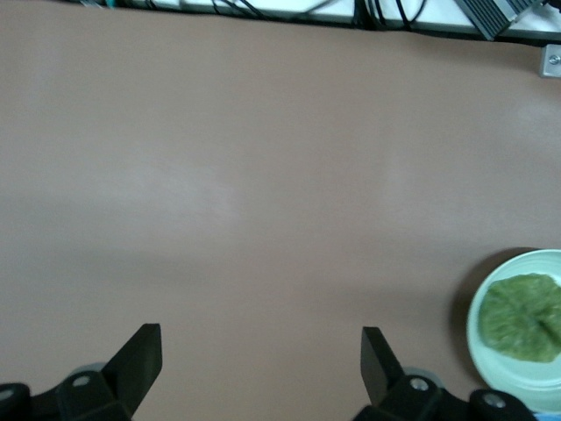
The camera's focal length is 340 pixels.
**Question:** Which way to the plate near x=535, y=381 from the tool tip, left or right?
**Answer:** right

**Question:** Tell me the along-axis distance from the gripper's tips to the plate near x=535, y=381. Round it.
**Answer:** 24 cm

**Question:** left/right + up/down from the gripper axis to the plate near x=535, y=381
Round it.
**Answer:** right by 32 cm, then down by 17 cm

